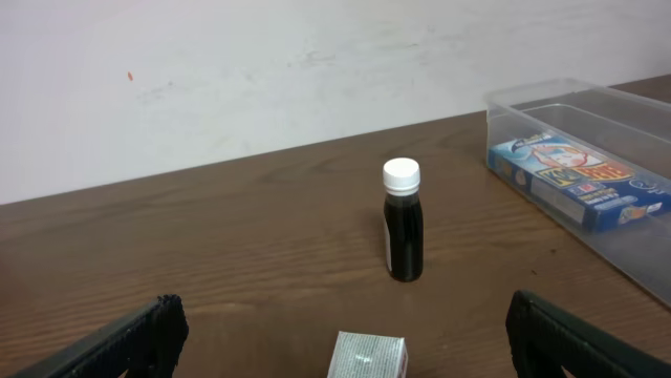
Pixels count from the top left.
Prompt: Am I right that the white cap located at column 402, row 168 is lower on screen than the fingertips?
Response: No.

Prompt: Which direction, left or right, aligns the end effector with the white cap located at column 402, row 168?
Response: For the white cap located at column 402, row 168, it's right.

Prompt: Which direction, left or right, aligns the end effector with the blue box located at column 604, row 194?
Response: For the blue box located at column 604, row 194, it's right.

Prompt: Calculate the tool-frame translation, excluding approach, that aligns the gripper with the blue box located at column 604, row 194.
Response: The sideways and vertical offset from the gripper's axis to the blue box located at column 604, row 194 is 23.7 centimetres to the right and 6.4 centimetres down.

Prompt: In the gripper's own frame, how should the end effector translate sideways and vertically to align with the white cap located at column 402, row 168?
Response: It's 5.2 centimetres to the right and 3.4 centimetres down in the gripper's frame.

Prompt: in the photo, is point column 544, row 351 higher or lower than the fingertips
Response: In the photo, point column 544, row 351 appears lower than the fingertips.

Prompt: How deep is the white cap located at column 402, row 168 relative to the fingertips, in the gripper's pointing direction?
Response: Still 18.5 centimetres.

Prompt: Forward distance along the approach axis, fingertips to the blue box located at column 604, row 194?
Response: Approximately 19.7 centimetres.

